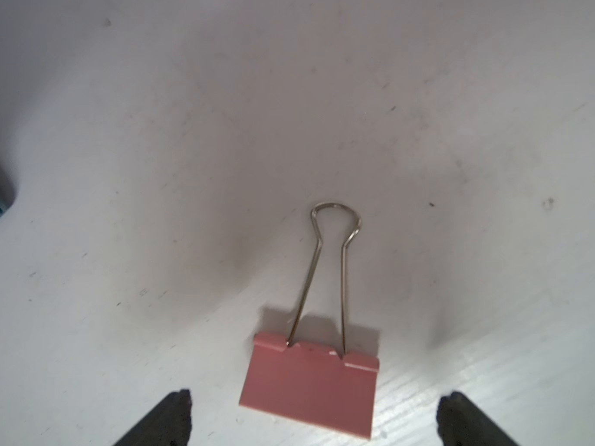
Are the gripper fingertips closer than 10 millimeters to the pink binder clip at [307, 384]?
no

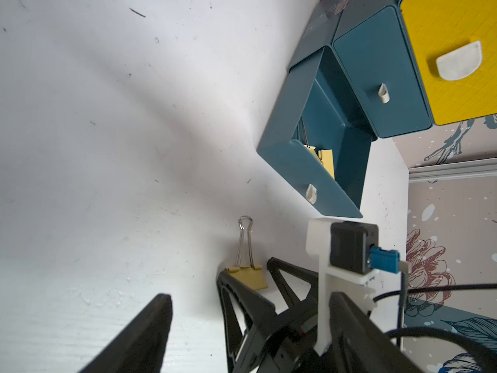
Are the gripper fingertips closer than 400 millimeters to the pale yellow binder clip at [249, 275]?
yes

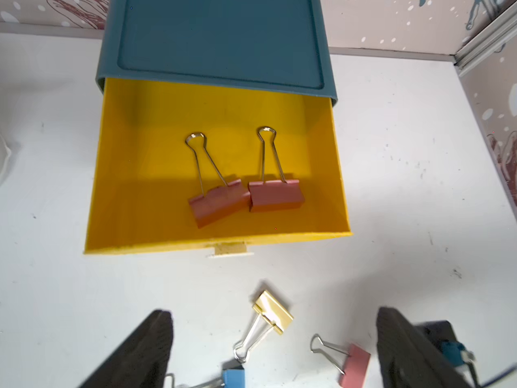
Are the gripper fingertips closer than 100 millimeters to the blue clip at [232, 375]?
no

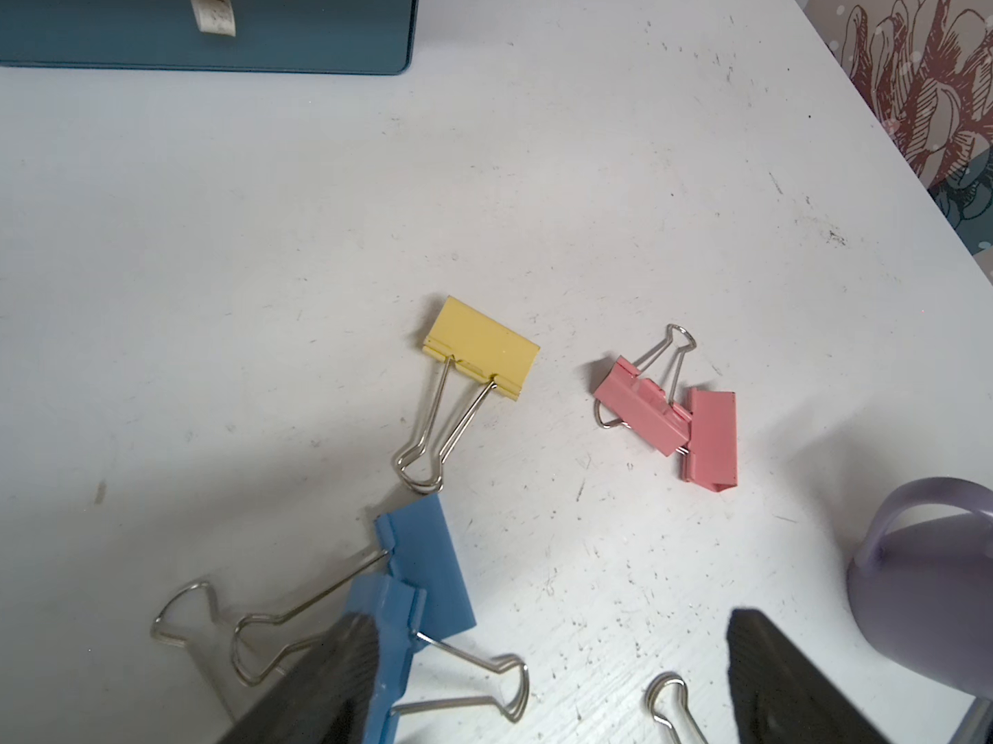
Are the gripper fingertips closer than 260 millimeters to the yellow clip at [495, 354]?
yes

